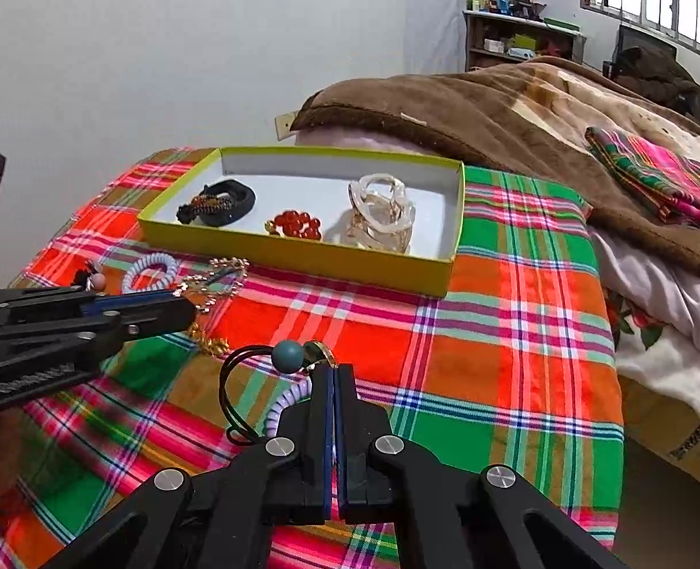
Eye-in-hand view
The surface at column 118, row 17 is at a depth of 0.567 meters.
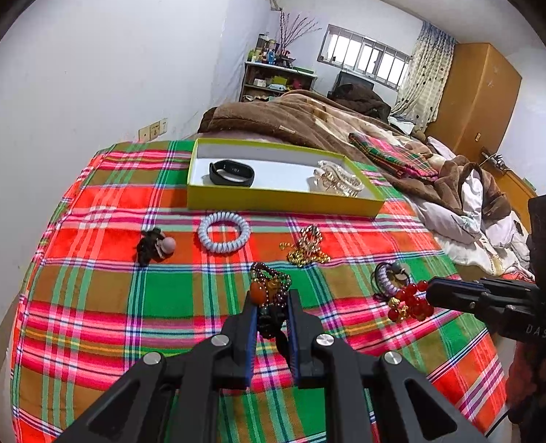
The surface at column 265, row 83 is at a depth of 2.043 meters.
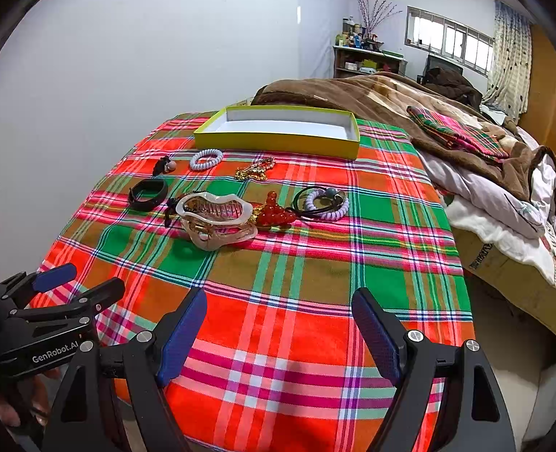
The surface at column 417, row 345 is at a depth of 0.062 meters.
